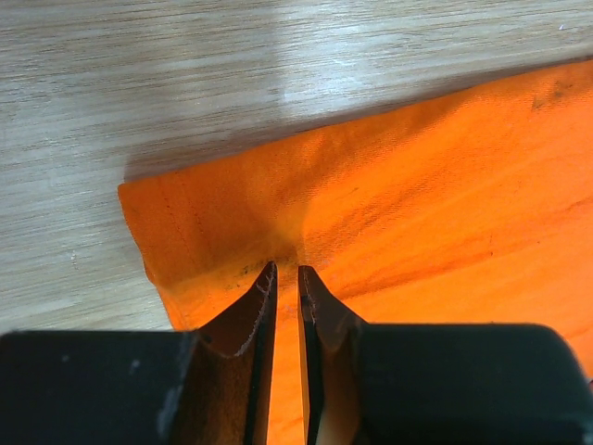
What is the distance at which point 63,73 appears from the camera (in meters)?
0.100

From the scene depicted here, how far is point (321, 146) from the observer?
0.429ft

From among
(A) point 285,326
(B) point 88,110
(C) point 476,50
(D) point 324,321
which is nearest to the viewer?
(D) point 324,321

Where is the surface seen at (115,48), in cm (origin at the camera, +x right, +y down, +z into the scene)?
(-5.0, -4.9, 10.0)

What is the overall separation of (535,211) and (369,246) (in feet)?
0.299

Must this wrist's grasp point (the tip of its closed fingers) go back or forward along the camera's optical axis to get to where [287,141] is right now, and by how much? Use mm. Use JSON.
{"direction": "back", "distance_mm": 22}

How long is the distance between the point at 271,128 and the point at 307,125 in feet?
0.043

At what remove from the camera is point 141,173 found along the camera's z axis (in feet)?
0.401

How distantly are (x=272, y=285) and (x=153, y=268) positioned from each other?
1.92 inches

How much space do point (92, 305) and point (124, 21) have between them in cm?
10.8

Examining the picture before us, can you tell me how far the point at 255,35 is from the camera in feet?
0.352

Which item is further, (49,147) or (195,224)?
(195,224)

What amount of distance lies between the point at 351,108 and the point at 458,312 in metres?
0.150

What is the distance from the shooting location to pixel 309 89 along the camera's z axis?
121 mm

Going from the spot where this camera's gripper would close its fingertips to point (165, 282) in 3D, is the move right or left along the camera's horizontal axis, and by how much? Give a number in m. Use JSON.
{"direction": "left", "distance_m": 0.048}

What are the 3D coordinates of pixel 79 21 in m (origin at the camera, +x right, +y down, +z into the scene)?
(-0.057, -0.053, 0.094)

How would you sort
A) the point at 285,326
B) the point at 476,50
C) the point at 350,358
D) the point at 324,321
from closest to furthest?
the point at 350,358 → the point at 324,321 → the point at 476,50 → the point at 285,326

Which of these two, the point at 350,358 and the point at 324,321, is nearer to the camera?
the point at 350,358

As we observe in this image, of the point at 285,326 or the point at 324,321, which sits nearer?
the point at 324,321

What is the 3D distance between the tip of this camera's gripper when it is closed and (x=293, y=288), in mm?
20

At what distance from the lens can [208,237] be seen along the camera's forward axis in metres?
0.137

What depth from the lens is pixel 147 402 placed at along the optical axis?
30 millimetres

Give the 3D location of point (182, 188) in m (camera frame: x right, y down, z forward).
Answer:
(-0.040, -0.012, 0.126)

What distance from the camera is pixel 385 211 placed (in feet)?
0.503

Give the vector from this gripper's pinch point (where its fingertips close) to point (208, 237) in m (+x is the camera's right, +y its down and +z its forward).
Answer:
(-0.030, -0.013, -0.012)

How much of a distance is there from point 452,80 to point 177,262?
0.406ft

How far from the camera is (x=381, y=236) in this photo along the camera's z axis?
0.161 meters
